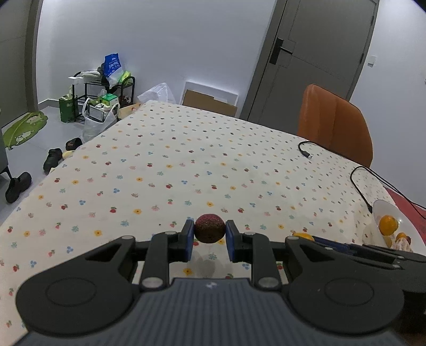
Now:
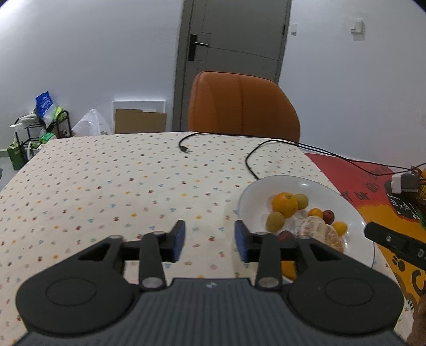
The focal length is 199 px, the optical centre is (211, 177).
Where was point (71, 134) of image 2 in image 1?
[132, 102]
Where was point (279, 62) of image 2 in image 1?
[351, 87]
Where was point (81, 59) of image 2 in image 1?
[161, 31]
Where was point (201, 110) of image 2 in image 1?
[311, 120]
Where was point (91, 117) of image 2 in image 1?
[161, 90]
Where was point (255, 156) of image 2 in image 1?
[355, 177]
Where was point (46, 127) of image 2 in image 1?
[109, 88]
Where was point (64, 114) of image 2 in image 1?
[131, 80]
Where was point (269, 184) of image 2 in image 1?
[382, 207]
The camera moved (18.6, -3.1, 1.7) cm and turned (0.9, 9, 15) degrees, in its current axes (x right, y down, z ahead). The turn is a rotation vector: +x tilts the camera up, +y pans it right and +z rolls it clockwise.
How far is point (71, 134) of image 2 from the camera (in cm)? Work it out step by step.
Same point in image 1: (132, 102)
Lens distortion: too large to triangulate
Depth ≈ 152.3 cm
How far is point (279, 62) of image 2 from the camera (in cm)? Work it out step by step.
Same point in image 1: (351, 87)
Lens distortion: too large to triangulate
Depth ≈ 145.9 cm
